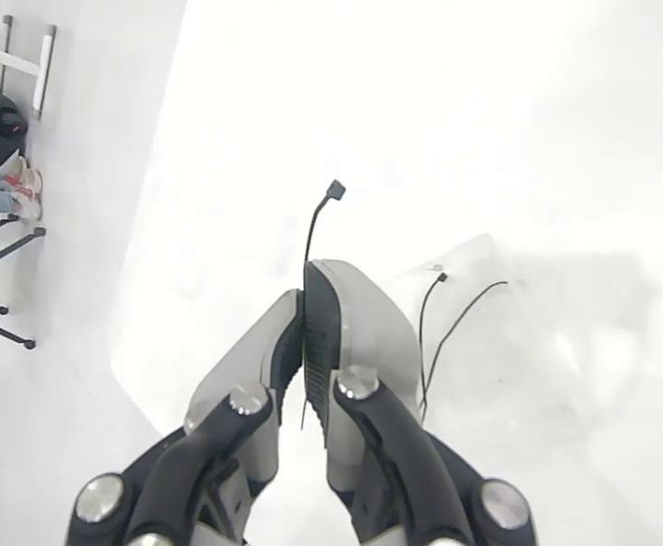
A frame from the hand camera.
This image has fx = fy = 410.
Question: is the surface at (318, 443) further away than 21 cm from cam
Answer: Yes

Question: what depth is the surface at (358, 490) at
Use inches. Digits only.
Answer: 3.4

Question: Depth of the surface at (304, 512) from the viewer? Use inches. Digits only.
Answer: 11.1

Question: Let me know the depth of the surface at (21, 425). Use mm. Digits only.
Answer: 2187

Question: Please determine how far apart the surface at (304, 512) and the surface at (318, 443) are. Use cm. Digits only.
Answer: 5.5

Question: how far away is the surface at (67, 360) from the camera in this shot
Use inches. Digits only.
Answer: 75.4

